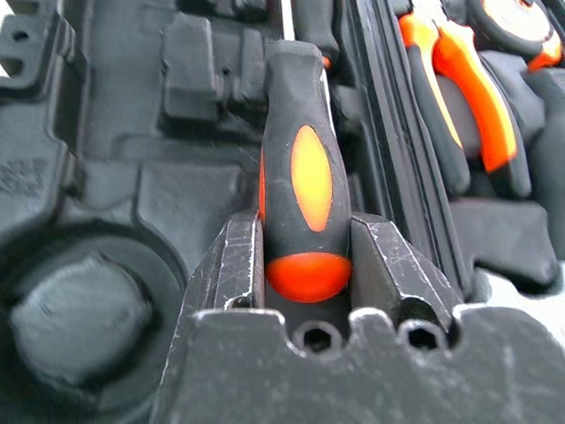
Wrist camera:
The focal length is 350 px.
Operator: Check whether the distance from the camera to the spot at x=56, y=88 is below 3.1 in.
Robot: no
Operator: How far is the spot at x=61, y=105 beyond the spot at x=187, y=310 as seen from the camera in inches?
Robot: 2.0 in
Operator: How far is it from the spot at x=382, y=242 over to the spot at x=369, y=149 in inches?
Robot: 2.7 in
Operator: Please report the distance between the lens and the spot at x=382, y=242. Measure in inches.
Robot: 3.2 in
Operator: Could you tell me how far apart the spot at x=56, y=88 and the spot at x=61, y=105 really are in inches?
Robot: 0.2 in
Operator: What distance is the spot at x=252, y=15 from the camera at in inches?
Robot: 6.7 in
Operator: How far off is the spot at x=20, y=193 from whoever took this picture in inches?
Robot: 3.9 in
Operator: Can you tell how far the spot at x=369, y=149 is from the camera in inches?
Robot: 5.5 in
